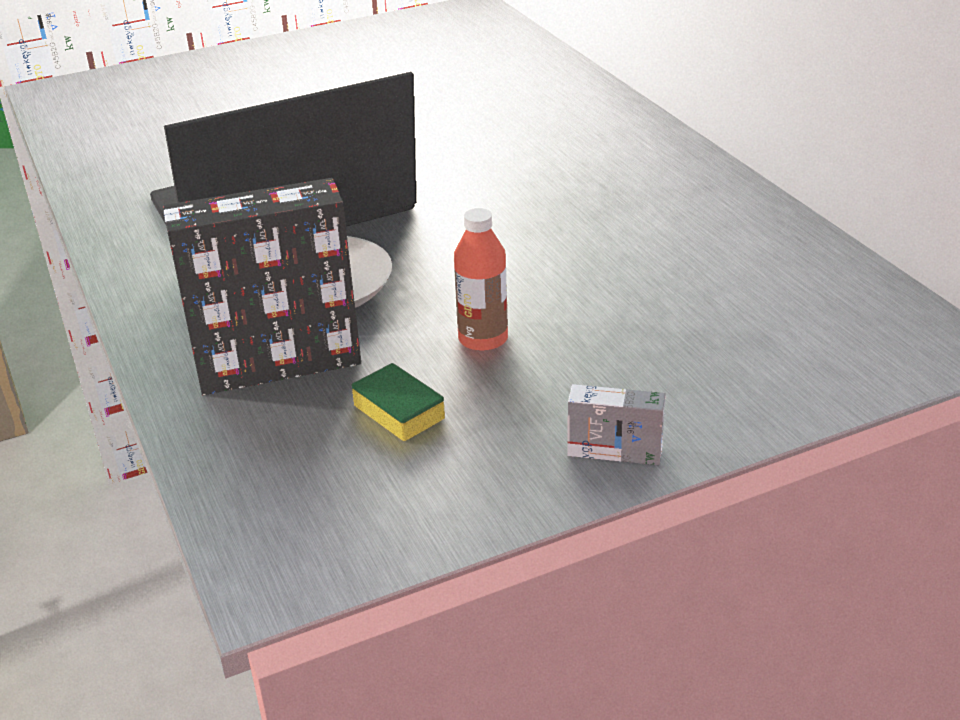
Q: When you look at this picture and think about how far things are from the camera, which would you say is nearer, the laptop seen at (x=305, y=148) or the box seen at (x=615, y=424)?
A: box
Q: When you look at this picture and think about how far things are from the camera, which would you say is nearer, the spot at pixel (x=391, y=78) or the spot at pixel (x=255, y=312)?
A: spot at pixel (x=255, y=312)
Q: When you look at this picture and think about how far things are from the camera, which would you say is nearer, the spot at pixel (x=166, y=596) or the sponge seen at (x=398, y=401)?
A: sponge seen at (x=398, y=401)
Q: When you look at this picture and think about how far things are from the camera, which would you say is nearer, the spot at pixel (x=399, y=404) or the spot at pixel (x=427, y=139)?
A: spot at pixel (x=399, y=404)
Q: When you look at this picture and think about how far things are from the camera, which would you say is nearer, the spot at pixel (x=200, y=90) or the spot at pixel (x=848, y=539)?
A: spot at pixel (x=848, y=539)
Q: Give the 3D distance separating the box seen at (x=615, y=424) and the sponge seen at (x=398, y=401). Use metres. Number only.
A: 0.22
Q: Can you estimate how far the laptop seen at (x=305, y=148) is from the spot at pixel (x=166, y=596), in metres? Number only.
A: 1.10
